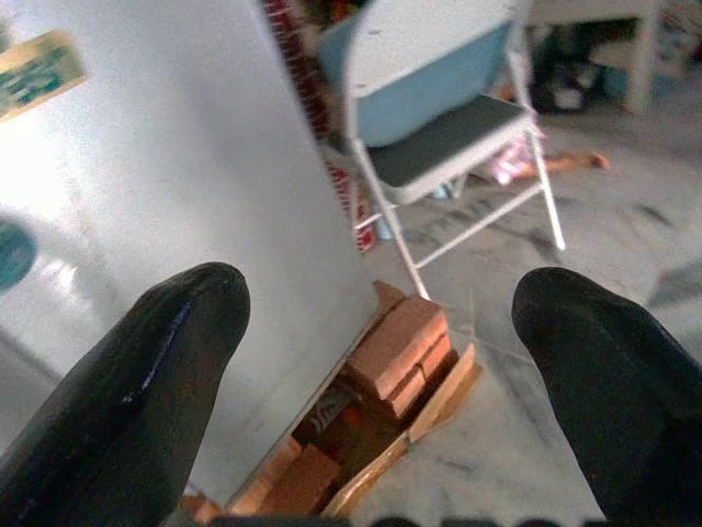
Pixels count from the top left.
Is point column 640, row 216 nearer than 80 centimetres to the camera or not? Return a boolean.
false
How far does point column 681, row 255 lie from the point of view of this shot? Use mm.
1006 millimetres
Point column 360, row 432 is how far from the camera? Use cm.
92.5 centimetres
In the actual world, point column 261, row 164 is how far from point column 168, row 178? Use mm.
132 millimetres
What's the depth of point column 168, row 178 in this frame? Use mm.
503 millimetres
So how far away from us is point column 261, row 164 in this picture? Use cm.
59.5 centimetres
